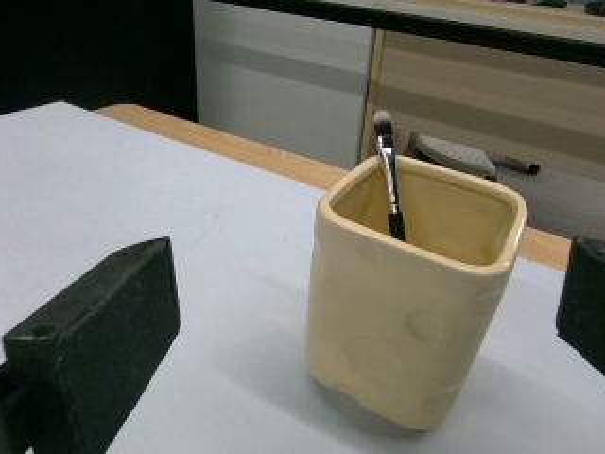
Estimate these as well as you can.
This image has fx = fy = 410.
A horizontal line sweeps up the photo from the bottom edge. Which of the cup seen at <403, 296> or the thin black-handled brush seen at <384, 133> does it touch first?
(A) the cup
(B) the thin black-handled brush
A

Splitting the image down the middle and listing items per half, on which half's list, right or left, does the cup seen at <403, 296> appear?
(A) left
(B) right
B

